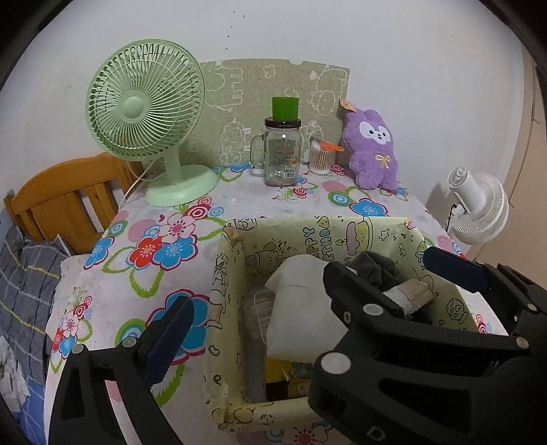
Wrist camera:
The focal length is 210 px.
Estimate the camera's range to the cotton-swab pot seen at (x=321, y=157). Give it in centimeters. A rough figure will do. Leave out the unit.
46
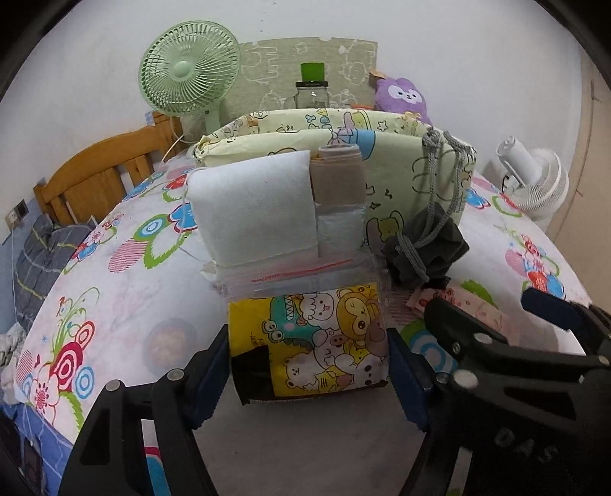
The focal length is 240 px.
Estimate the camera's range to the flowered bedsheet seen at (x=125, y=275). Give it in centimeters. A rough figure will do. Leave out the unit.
18
